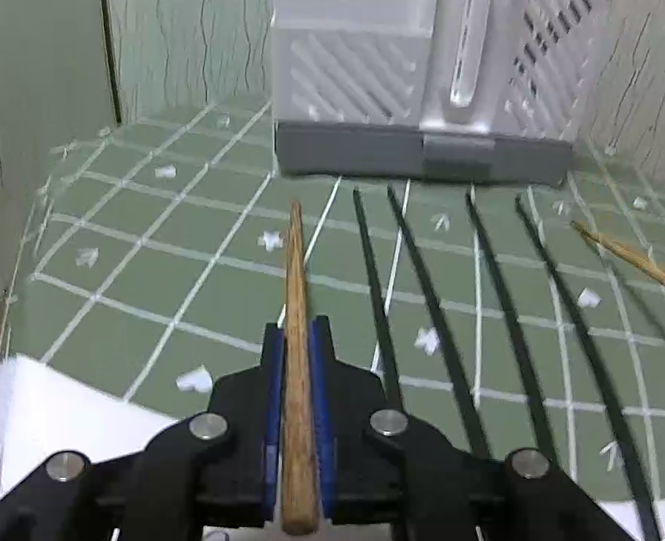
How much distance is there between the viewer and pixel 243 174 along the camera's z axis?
31.9 centimetres

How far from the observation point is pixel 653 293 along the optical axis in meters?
0.25

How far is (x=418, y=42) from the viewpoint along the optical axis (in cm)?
26.3

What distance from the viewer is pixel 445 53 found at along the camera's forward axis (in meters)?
0.27

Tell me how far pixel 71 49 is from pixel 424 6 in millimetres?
746

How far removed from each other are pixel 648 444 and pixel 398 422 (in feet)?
0.58

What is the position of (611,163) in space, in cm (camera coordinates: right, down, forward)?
(29.0, -10.1, 39.7)

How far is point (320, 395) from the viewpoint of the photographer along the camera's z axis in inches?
3.58

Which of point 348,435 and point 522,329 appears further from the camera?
point 522,329

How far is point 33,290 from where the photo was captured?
21.6 centimetres

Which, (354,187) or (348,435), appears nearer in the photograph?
(348,435)

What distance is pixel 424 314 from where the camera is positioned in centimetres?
22.9

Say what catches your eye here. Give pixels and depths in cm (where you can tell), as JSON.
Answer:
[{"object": "wooden chopstick", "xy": [295, 276]}, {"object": "white paper sheet", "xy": [53, 409], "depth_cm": 16.6}]

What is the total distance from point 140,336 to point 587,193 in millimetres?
352

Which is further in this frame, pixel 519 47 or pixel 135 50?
pixel 135 50

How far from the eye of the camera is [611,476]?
0.528 ft

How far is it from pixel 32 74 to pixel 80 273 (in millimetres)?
632

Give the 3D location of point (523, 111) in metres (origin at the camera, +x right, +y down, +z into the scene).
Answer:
(0.142, -0.112, 0.298)
